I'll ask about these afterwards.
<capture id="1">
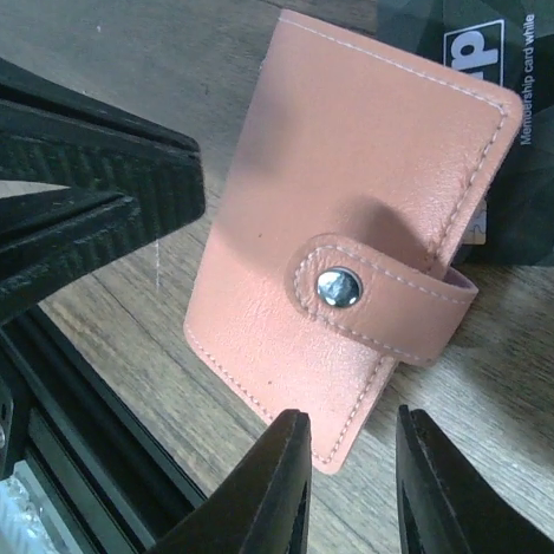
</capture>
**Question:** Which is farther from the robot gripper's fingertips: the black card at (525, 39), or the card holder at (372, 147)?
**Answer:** the black card

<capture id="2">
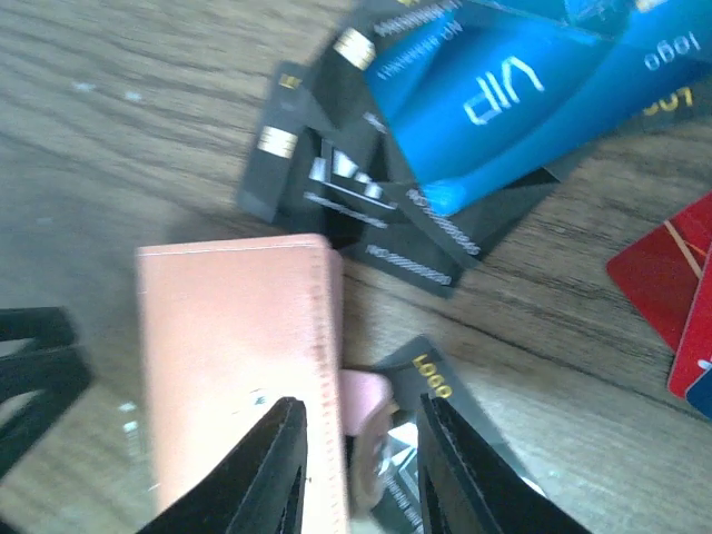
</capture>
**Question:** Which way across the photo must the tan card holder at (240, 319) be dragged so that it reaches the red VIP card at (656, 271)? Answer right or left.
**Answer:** right

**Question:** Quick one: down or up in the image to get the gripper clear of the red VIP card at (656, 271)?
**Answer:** down

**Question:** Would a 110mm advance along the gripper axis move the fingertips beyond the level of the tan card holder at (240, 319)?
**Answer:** yes

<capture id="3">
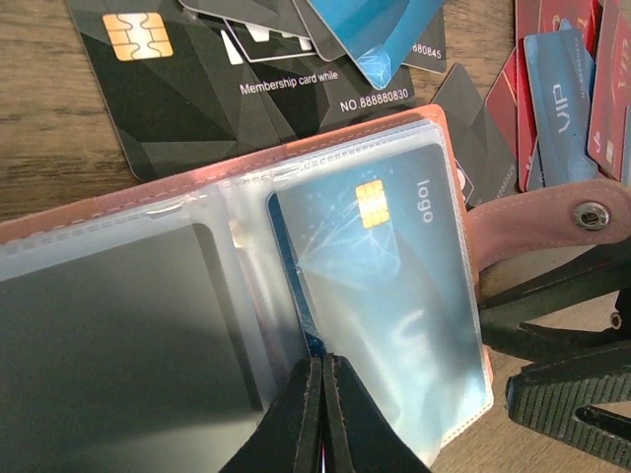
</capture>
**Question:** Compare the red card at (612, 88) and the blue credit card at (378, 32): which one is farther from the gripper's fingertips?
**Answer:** the red card

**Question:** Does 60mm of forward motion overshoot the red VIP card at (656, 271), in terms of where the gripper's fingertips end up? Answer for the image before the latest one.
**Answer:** yes

